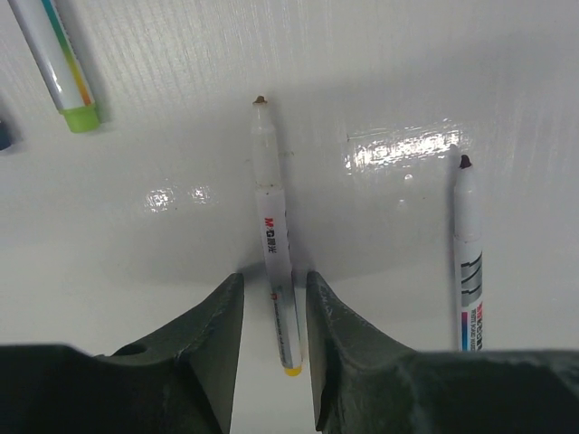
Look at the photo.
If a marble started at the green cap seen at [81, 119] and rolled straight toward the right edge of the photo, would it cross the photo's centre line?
Yes
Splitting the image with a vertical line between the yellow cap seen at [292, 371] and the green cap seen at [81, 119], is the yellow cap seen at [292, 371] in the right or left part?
Right
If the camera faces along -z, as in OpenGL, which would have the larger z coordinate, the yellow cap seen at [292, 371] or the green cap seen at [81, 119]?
The green cap
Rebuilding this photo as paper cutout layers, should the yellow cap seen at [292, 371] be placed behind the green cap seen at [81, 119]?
Yes
